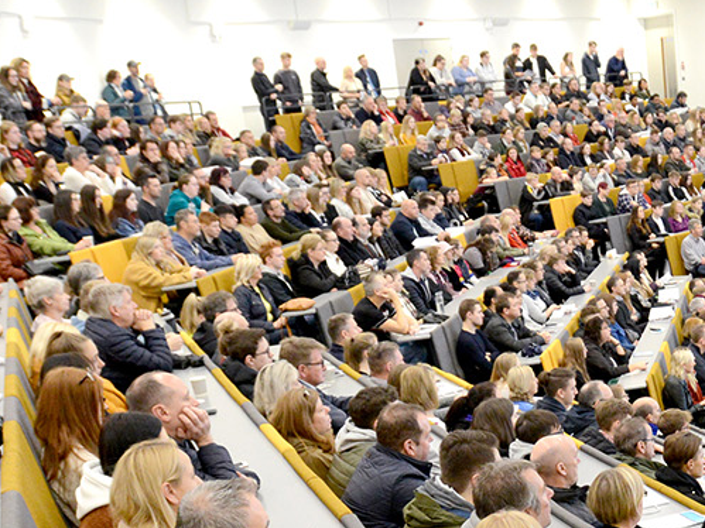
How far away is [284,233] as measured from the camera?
9.26 metres

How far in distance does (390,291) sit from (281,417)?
322cm

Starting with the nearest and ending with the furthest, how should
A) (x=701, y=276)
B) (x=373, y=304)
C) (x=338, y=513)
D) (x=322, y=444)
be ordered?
(x=338, y=513) → (x=322, y=444) → (x=373, y=304) → (x=701, y=276)

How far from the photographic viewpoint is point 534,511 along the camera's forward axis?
305cm

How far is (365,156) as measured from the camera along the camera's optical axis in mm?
13223

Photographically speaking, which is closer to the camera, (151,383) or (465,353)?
(151,383)

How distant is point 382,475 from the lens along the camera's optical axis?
11.5 feet

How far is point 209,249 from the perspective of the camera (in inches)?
331

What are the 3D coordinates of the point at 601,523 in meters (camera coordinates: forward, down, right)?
(3.62, 0.96, 0.92)

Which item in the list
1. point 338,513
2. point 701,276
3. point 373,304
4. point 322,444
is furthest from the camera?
point 701,276

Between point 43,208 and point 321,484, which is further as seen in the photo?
point 43,208

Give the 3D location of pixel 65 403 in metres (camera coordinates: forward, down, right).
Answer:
(3.30, 0.43, -0.86)

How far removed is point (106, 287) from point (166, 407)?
185 cm

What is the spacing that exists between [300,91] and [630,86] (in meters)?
7.89

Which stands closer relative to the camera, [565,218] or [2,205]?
[2,205]

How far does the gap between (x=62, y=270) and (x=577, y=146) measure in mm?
9546

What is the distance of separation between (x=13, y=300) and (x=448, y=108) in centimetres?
1057

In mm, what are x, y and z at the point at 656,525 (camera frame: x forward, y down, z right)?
(4128, 1115, 1296)

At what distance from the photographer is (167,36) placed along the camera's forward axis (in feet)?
56.1

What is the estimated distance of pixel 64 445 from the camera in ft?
10.9

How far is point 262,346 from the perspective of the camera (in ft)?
18.5

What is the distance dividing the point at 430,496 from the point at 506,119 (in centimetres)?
1270

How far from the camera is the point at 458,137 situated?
1367cm
